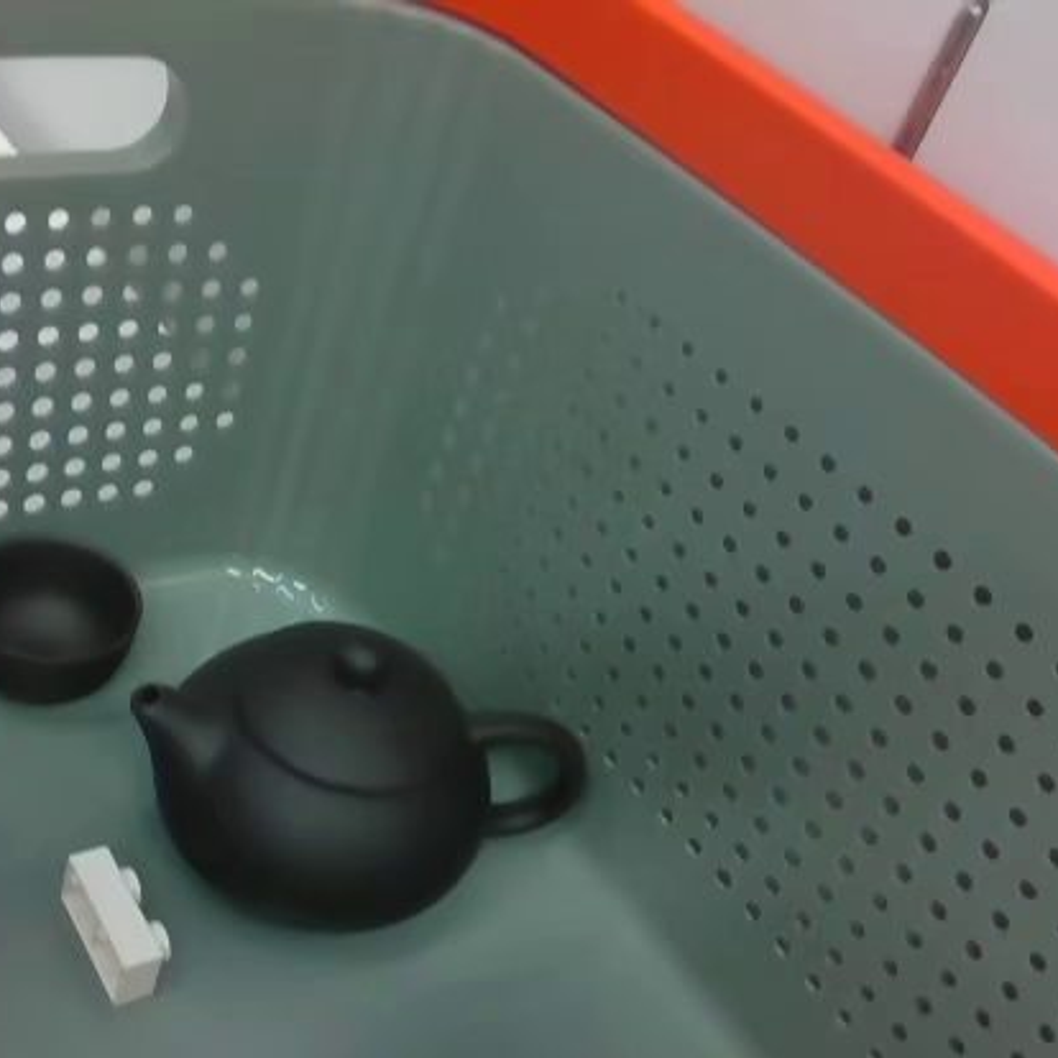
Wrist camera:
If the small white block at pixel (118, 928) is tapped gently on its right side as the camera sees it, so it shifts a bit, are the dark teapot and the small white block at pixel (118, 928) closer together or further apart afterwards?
further apart
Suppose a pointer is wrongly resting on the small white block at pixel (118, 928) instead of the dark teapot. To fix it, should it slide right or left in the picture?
right
